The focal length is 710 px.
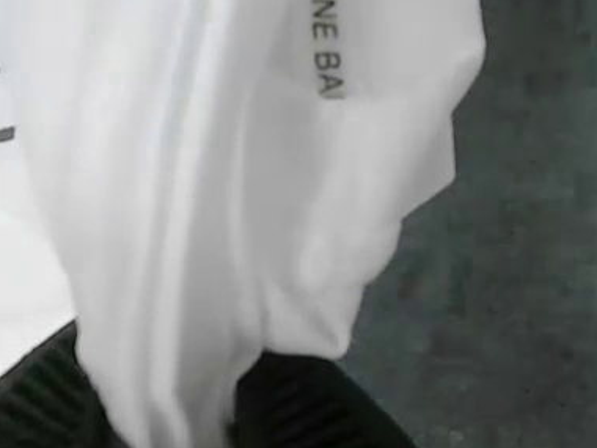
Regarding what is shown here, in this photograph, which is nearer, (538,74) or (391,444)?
(391,444)

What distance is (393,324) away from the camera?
19.9cm

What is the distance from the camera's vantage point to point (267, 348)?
0.115 metres

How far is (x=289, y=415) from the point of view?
0.100 meters

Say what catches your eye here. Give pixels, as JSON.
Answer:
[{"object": "white shirt", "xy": [157, 84]}]

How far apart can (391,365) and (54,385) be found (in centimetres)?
12.0

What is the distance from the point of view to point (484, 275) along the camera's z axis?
197 mm

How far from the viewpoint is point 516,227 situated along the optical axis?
194 millimetres

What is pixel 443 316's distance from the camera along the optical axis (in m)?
0.199

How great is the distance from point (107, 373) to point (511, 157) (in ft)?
0.403

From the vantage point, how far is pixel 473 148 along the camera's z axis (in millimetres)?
187

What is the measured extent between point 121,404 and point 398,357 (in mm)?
109

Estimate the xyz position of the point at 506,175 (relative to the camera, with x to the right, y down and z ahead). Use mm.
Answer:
(53, -12, 190)

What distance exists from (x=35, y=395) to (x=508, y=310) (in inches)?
5.46

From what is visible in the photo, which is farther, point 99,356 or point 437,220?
point 437,220

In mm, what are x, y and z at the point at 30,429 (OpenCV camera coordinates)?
(-35, 27, 92)

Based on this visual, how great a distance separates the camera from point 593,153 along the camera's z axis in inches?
7.52
